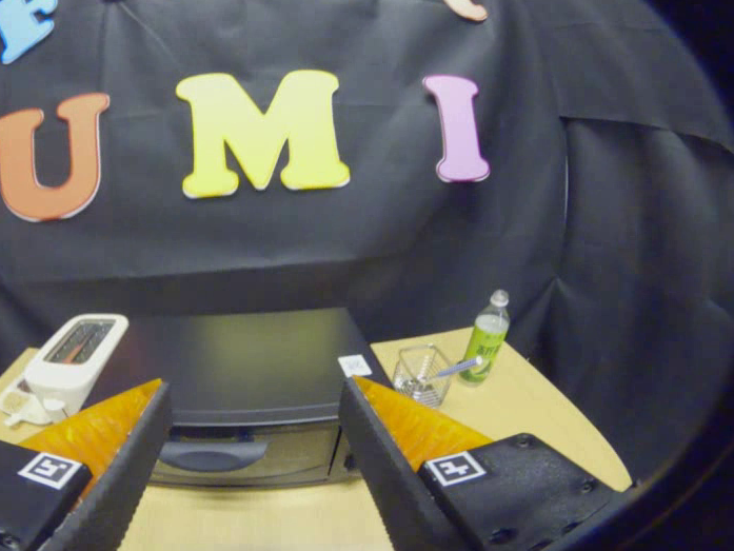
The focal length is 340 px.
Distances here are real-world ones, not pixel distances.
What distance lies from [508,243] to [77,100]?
3.550 feet

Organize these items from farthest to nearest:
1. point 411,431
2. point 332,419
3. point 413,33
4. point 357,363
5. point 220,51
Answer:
1. point 413,33
2. point 220,51
3. point 357,363
4. point 332,419
5. point 411,431

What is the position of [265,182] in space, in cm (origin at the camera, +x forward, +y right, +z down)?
(62.1, -18.7, -20.6)

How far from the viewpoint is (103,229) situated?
1.654ft

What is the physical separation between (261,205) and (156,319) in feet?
1.109

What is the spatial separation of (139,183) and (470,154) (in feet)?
2.376

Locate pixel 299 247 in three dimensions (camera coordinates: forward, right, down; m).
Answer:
(0.658, -0.129, -0.063)

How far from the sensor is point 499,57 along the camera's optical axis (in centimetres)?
73.0

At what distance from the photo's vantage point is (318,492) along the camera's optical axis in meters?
0.330

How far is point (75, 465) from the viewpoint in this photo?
51mm

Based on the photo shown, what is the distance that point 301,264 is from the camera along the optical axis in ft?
2.175

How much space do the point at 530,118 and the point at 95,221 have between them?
1117mm

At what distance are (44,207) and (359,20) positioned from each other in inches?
34.25

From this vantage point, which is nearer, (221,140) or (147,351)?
(147,351)

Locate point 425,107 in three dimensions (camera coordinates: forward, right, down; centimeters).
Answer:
(70.6, 16.5, -42.8)

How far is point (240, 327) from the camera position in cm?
39.1

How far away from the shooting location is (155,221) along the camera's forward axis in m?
0.545

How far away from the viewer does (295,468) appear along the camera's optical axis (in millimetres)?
302

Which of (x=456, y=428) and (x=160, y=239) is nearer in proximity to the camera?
(x=456, y=428)

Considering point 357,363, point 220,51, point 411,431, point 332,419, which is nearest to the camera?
point 411,431

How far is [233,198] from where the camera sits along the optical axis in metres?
0.600

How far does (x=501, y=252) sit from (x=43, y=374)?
0.973 metres

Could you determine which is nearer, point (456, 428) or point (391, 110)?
point (456, 428)
